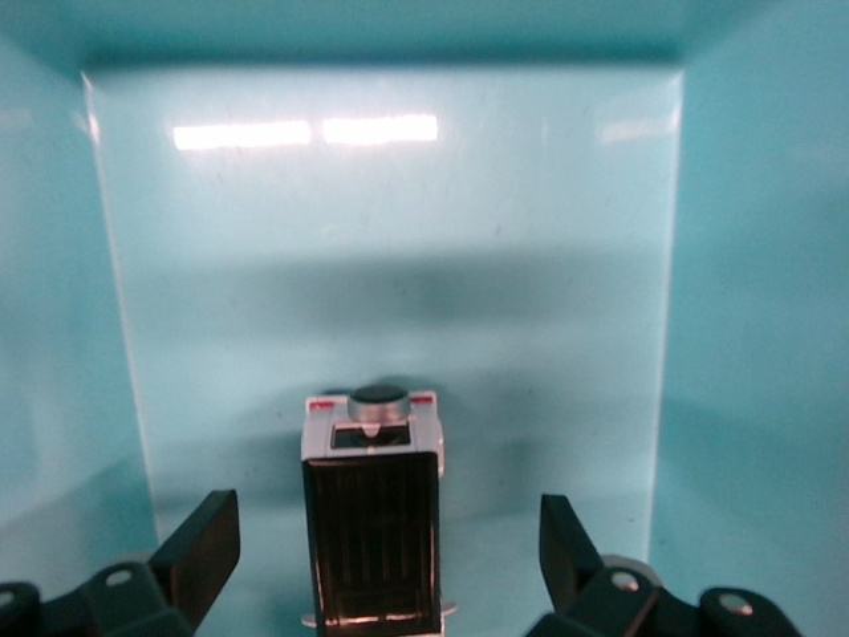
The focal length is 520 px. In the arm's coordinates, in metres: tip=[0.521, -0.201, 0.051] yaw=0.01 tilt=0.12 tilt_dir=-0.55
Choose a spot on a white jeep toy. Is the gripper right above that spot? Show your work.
White jeep toy: pixel (374, 530)
Where the gripper would land: (394, 507)
Error right in the image ≈ -0.006 m
Error up in the image ≈ -0.007 m
Image right, in the arm's axes = (cos(yaw), sin(yaw)) = (cos(0.01), sin(0.01)) = (1.000, 0.010)
Image up, in the arm's axes = (-sin(yaw), cos(yaw)) = (-0.010, 1.000)
Move = error right × image right + error up × image up = -0.006 × (1.000, 0.010) + (-0.007) × (-0.010, 1.000) = (-0.006, -0.007) m
Target = tip + move = (0.521, -0.201) + (-0.006, -0.007) = (0.515, -0.208) m
Length of the move = √((-0.006)² + (-0.007)²) = 0.009 m
Lined up (within 0.02 m)? 0.009 < 0.02, so yes
